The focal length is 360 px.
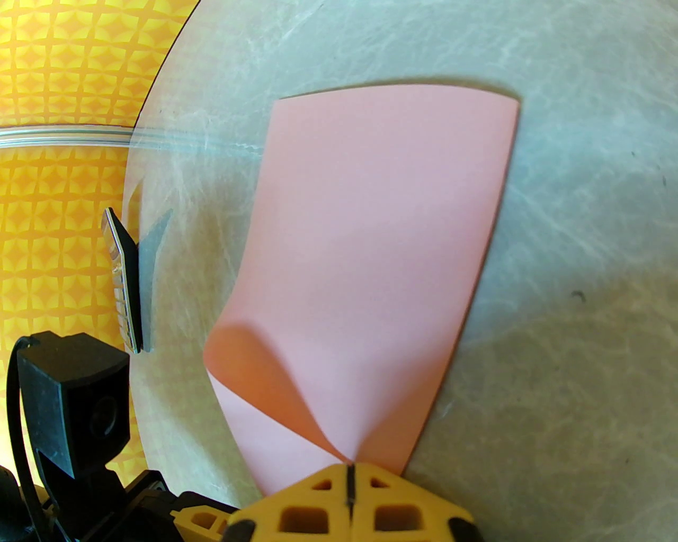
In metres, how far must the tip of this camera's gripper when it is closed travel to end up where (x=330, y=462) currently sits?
0.016

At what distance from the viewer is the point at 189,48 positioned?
25.2 cm

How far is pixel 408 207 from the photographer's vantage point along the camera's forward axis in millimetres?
79

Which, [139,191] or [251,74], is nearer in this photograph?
[251,74]

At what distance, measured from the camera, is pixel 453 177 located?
0.229 feet

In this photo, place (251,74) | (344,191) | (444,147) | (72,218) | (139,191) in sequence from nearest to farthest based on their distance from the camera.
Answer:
(444,147) < (344,191) < (251,74) < (139,191) < (72,218)

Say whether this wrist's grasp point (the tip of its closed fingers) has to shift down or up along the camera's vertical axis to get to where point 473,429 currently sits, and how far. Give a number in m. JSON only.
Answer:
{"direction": "up", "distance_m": 0.019}

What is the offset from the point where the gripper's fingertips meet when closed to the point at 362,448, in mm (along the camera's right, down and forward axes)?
(2, -6, 1)

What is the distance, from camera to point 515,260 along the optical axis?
6.1 centimetres

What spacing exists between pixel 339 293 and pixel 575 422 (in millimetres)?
66

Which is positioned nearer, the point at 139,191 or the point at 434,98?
the point at 434,98

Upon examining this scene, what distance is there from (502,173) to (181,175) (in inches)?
8.82

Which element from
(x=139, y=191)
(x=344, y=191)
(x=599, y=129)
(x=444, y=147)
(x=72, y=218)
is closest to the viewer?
(x=599, y=129)

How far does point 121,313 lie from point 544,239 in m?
0.466

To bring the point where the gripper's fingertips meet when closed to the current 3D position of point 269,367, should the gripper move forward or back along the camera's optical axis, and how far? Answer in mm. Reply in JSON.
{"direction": "forward", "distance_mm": 38}

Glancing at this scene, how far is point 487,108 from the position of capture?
0.204ft

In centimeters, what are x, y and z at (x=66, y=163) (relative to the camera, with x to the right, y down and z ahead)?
(-56.9, -26.1, 50.0)

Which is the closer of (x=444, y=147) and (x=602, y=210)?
(x=602, y=210)

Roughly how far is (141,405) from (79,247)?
1.127 ft

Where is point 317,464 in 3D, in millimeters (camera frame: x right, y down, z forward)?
(-9, 58, 109)

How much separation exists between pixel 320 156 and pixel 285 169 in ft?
0.063

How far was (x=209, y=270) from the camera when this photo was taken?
6.89 inches

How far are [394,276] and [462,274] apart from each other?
0.018m

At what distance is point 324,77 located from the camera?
101mm

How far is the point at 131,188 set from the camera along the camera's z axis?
0.460m

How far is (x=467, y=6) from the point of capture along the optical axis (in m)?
0.060

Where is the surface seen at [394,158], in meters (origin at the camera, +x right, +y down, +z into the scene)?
(0.012, -0.032, 0.081)
